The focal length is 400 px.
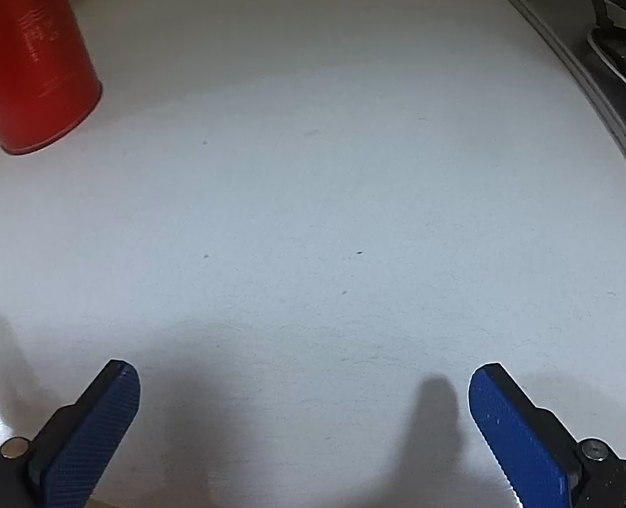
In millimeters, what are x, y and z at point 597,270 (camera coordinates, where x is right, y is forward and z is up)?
(139, 159, -9)

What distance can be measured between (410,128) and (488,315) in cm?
11.2

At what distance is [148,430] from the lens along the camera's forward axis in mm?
130

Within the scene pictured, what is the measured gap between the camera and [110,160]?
8.13 inches

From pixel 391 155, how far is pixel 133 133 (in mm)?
153

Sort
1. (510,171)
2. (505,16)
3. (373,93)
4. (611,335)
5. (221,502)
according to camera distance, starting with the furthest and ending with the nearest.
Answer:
(505,16) > (373,93) > (510,171) > (611,335) > (221,502)

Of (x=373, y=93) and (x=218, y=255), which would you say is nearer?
(x=218, y=255)

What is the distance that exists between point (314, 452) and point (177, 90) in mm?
230

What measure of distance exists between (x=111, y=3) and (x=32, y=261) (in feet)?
1.20

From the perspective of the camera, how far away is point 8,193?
7.82 inches

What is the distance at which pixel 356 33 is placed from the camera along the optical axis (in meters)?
0.27

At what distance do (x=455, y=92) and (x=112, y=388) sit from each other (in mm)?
242

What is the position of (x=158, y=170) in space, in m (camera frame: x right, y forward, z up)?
(-0.083, 0.200, 0.045)

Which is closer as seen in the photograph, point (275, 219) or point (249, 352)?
point (249, 352)

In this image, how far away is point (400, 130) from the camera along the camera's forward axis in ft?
0.68

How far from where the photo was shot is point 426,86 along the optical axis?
231 mm

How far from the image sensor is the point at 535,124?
212mm

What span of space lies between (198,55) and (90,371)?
0.23 meters

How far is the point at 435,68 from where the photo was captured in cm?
24.3

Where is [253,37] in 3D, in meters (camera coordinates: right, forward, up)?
(-0.045, 0.273, 0.167)

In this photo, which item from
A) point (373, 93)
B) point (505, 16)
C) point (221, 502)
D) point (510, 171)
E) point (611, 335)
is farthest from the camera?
point (505, 16)

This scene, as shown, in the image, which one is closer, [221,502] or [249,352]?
[221,502]

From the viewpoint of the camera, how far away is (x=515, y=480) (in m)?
0.08
